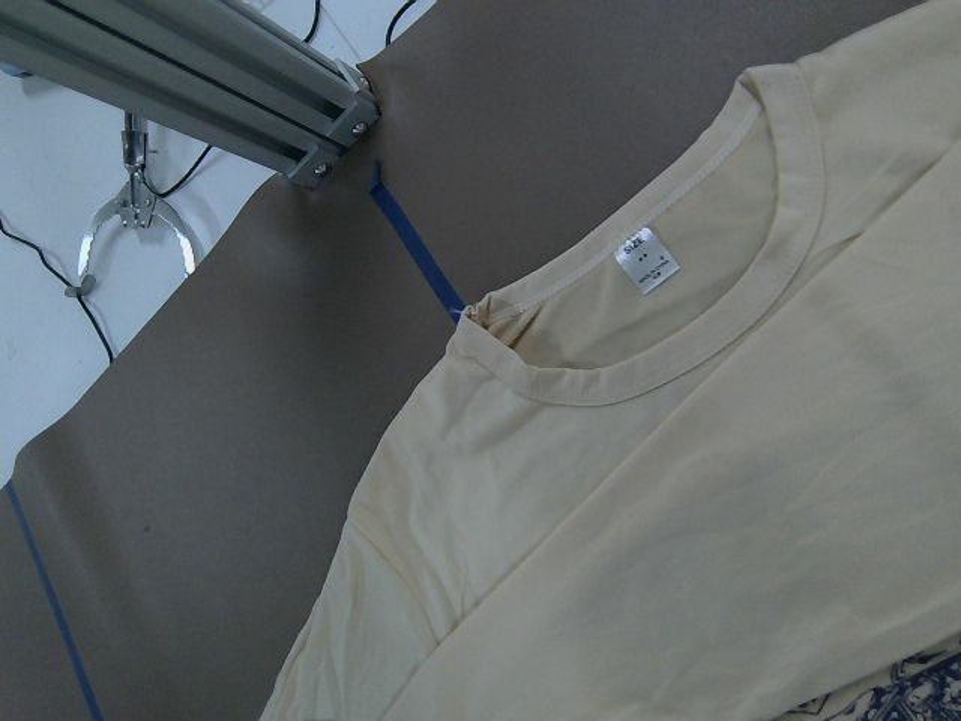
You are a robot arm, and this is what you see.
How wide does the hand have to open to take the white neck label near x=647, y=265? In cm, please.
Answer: The white neck label near x=647, y=265: about 2.1 cm.
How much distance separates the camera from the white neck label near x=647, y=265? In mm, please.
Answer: Depth: 325 mm.
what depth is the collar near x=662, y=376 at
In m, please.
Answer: Around 0.319 m.
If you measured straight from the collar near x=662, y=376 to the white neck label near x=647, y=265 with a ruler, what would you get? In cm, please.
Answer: Close to 5.2 cm.
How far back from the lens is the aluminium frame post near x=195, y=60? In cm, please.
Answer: 30.1 cm.
